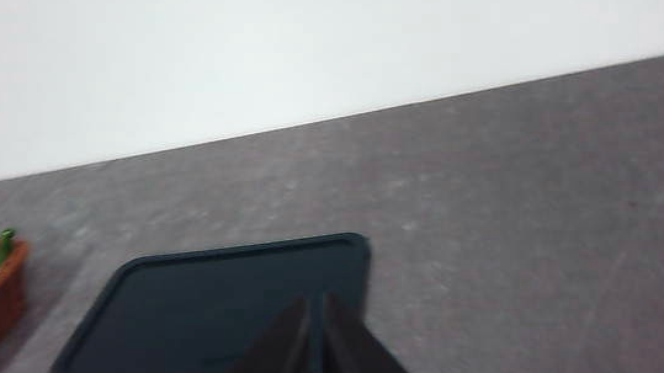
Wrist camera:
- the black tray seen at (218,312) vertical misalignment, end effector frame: 0.21 meters down.
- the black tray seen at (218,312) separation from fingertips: 0.38 meters.
